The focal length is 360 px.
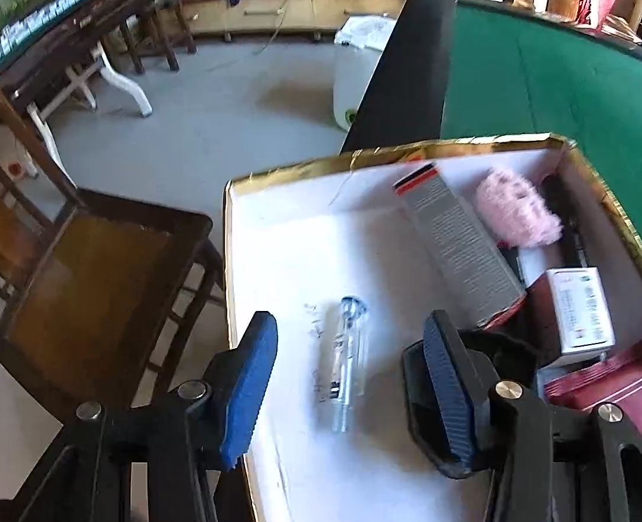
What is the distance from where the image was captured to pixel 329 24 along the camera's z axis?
1.49 m

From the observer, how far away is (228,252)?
156mm

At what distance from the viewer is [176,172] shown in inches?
49.60

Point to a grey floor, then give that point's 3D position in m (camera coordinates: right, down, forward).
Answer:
[204,125], at (-0.489, -0.551, 1.377)

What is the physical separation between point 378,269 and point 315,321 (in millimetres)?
40

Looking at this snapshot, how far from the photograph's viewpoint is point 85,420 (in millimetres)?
76

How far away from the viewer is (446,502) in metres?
0.12

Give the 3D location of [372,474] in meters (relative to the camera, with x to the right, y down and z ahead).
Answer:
(0.020, 0.089, 0.131)

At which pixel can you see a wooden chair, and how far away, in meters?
(90,278), 0.529 meters

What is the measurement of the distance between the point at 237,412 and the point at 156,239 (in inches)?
20.80

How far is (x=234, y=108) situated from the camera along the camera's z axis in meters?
1.40

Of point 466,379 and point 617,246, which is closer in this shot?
point 466,379

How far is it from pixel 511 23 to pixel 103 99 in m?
2.06

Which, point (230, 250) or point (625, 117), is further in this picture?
point (625, 117)

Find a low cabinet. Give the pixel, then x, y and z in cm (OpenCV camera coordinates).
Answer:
(299, 0), at (-12.3, -123.6, 142.1)

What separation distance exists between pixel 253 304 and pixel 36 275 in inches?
24.92

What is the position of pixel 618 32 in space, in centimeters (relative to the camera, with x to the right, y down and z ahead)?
(126.4, -95.3, 92.5)

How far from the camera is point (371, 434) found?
0.459 ft

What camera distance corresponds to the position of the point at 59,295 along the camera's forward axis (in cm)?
51.8

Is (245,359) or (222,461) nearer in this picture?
(222,461)
